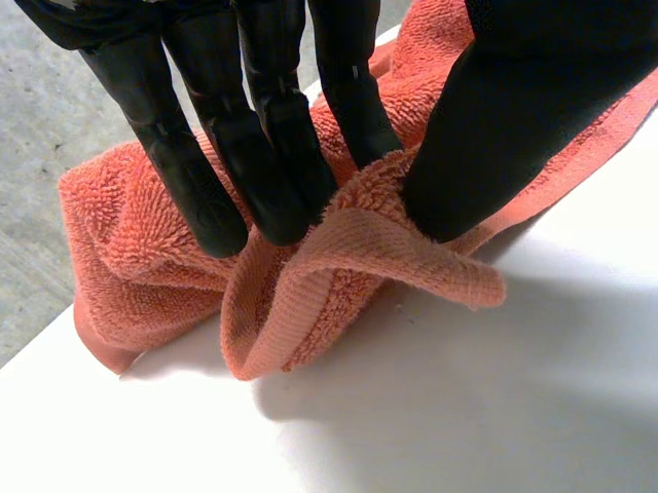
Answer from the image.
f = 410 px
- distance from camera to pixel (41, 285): 53.2 cm
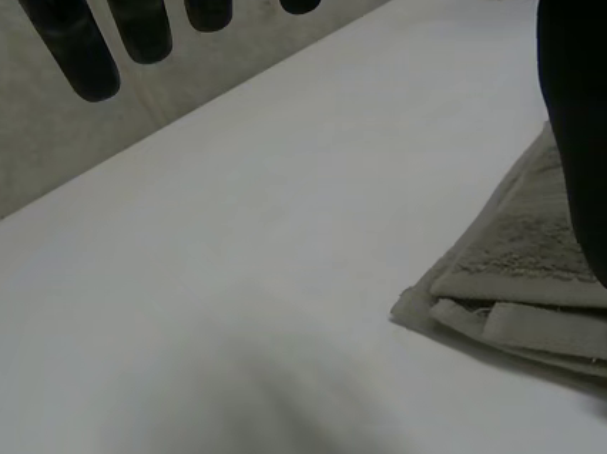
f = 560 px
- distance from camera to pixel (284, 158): 49.9 cm
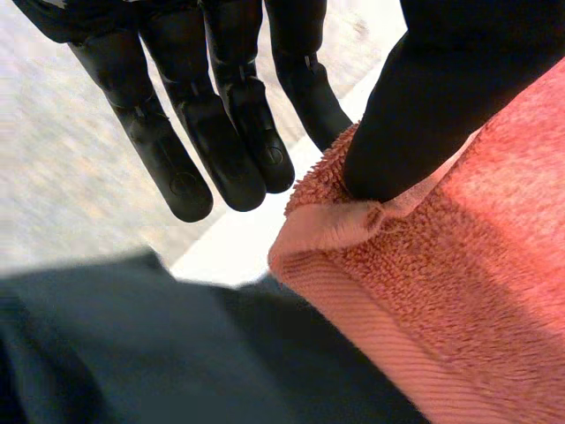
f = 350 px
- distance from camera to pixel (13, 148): 44.3 cm
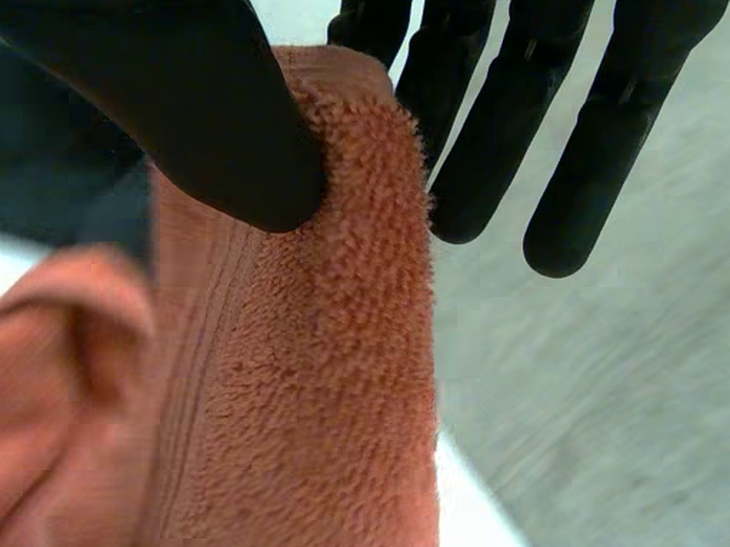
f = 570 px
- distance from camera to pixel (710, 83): 65.8 cm
